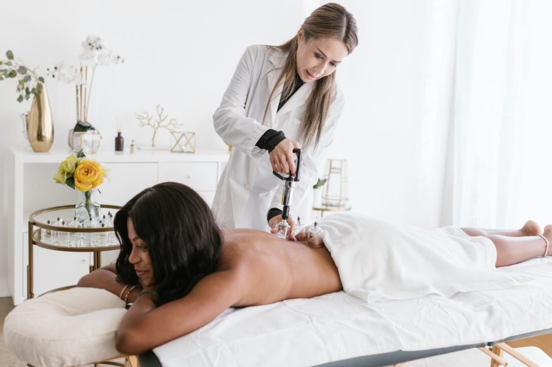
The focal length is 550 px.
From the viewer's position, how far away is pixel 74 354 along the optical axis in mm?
1098

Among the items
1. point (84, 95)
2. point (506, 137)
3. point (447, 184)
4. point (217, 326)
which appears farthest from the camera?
point (447, 184)

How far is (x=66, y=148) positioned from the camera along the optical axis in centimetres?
308

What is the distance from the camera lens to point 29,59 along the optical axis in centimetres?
296

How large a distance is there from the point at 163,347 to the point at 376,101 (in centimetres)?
315

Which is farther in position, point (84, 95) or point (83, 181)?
point (84, 95)

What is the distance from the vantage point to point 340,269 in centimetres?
156

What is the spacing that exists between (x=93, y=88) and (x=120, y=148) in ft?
1.24

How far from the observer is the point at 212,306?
3.92 feet

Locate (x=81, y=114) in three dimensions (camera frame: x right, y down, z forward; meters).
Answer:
(-1.07, -0.38, 3.04)

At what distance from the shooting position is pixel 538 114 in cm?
337

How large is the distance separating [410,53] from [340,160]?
103cm

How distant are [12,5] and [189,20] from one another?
3.16ft

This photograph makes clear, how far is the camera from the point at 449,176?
427 centimetres

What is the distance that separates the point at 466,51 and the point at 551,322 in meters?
2.90

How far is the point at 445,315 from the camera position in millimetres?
1446

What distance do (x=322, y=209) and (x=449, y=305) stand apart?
209 centimetres

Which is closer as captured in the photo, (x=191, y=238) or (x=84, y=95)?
(x=191, y=238)

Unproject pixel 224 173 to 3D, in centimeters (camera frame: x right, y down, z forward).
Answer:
(-19, -4, 205)

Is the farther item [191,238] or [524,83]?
[524,83]

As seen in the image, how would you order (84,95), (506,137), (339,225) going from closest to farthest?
(339,225), (84,95), (506,137)

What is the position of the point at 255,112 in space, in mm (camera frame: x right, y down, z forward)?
(-74, -257, 1997)

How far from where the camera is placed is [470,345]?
1.43 metres
